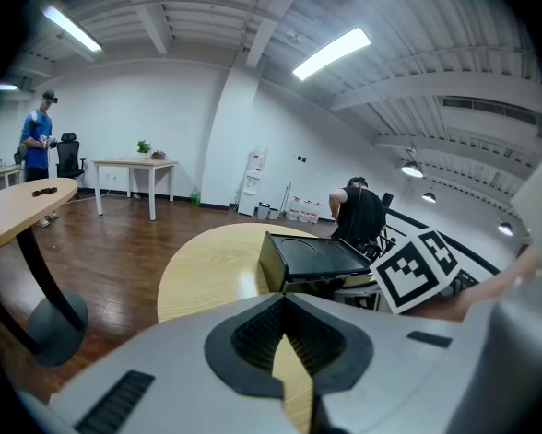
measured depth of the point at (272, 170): 2.74 m
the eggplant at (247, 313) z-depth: no eggplant in view
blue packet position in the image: not in view
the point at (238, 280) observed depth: 0.26 m
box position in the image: (312, 259)
